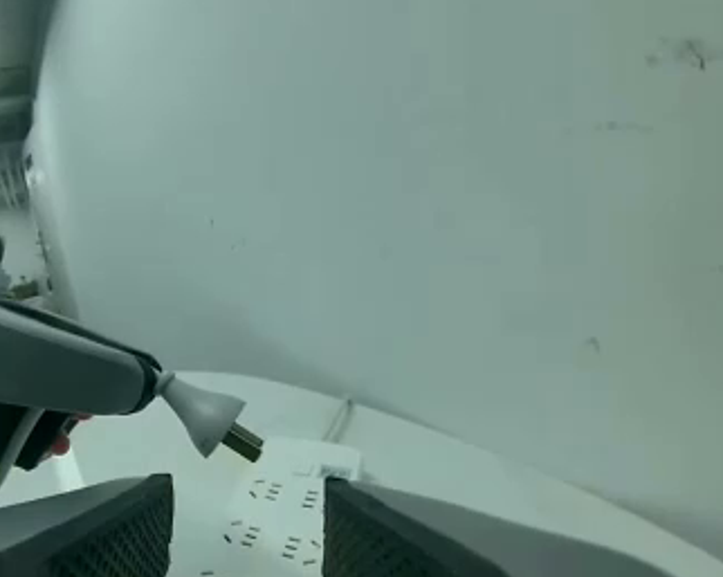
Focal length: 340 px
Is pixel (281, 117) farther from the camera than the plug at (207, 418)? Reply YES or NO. YES
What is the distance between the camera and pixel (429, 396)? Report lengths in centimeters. 35.0 centimetres from the camera.
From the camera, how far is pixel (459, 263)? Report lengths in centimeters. 30.2 centimetres.
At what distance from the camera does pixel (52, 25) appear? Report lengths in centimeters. Around 95.4 centimetres.
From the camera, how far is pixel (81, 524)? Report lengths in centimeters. It's 4.6 centimetres away.
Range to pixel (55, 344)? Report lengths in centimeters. It's 8.3 centimetres away.
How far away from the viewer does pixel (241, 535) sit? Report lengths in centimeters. Pixel (241, 535) sits about 18.7 centimetres away.
